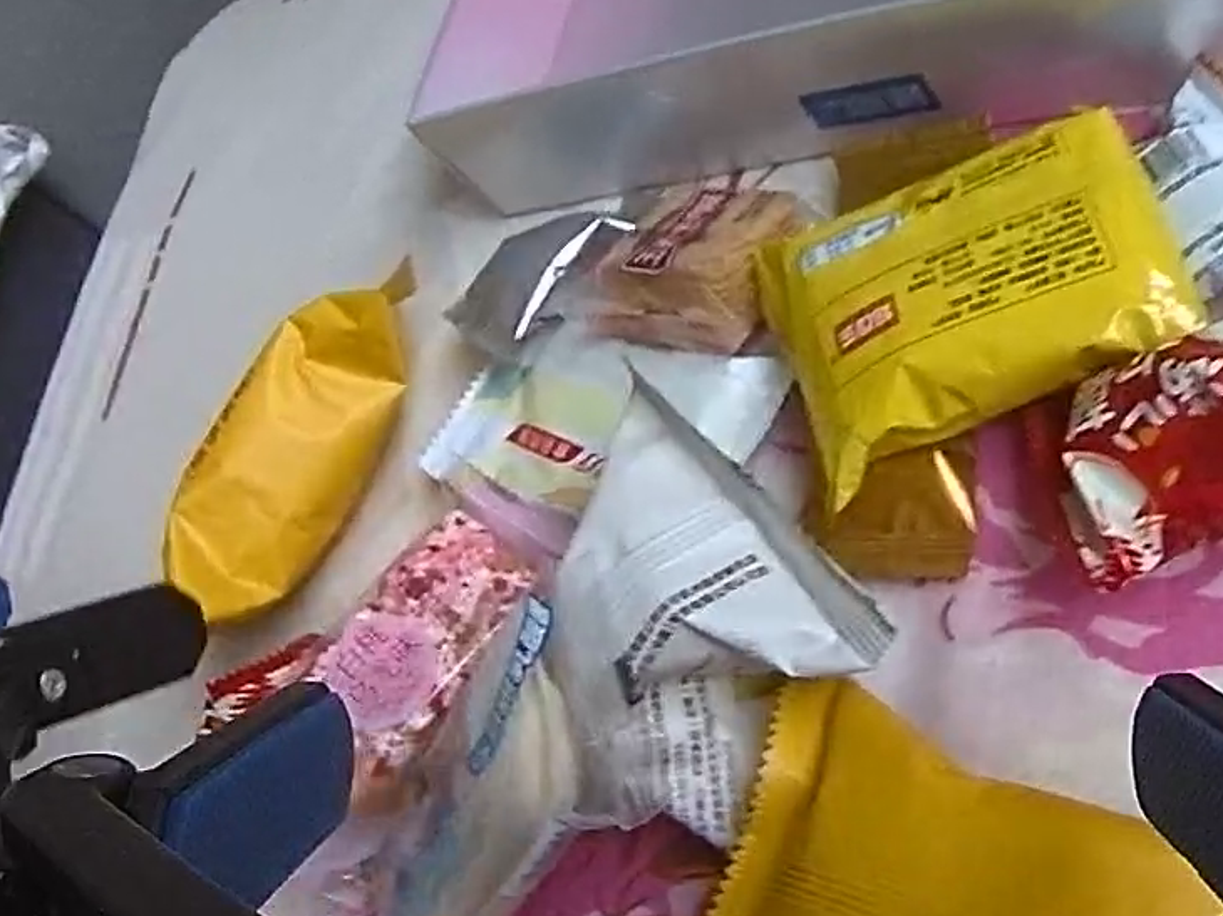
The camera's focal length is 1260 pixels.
Question: With the white nut packet at (692, 575) as the goal, is the required motion of the yellow packet at (934, 310) to the left or to the right in the image?
Answer: left

Question: Which direction on screen, down or up, brings the yellow packet at (934, 310) to the white nut packet at (692, 575)?
Answer: down

